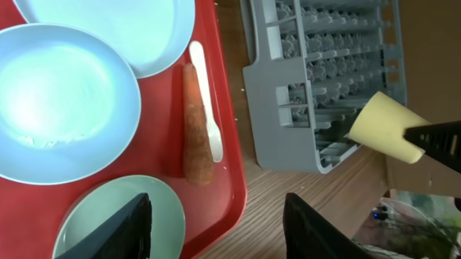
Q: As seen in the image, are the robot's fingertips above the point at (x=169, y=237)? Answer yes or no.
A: yes
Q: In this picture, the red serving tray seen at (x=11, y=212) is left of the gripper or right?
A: left
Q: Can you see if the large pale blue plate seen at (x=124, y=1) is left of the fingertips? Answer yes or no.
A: yes
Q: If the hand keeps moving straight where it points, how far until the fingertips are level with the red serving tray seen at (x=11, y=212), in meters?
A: 0.09
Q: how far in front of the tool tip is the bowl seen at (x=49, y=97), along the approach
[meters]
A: 0.14
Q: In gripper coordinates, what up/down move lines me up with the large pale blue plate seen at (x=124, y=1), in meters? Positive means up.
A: +0.05
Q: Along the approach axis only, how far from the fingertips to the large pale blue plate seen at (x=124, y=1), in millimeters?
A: 232
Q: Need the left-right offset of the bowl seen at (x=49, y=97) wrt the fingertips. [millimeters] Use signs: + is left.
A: +146
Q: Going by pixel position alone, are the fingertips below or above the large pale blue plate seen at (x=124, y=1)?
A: below
